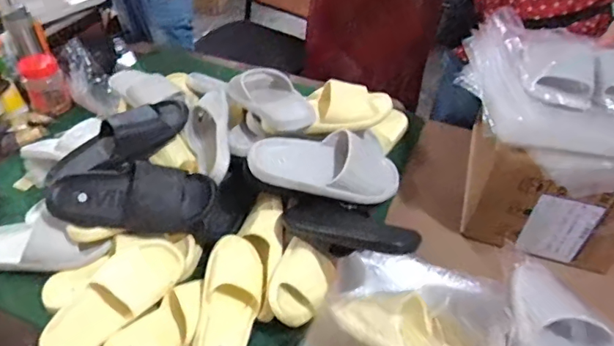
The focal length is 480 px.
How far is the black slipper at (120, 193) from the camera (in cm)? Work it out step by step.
Edge pixels: (47, 185), (212, 204)
True size parallel to the image plane ≈ 29.7 cm
Apparent size = √((212 - 47)² + (204 - 185)²) = 166 px
Distance from the camera = focal length × true size / apparent size = 480 × 29.7 / 166 = 85.9 cm
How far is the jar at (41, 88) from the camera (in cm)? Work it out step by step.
Edge pixels: (34, 54), (56, 115)
True size parallel to the image plane ≈ 16.0 cm
Apparent size = √((56 - 34)² + (115 - 54)²) = 65 px
Distance from the camera = focal length × true size / apparent size = 480 × 16.0 / 65 = 118.2 cm
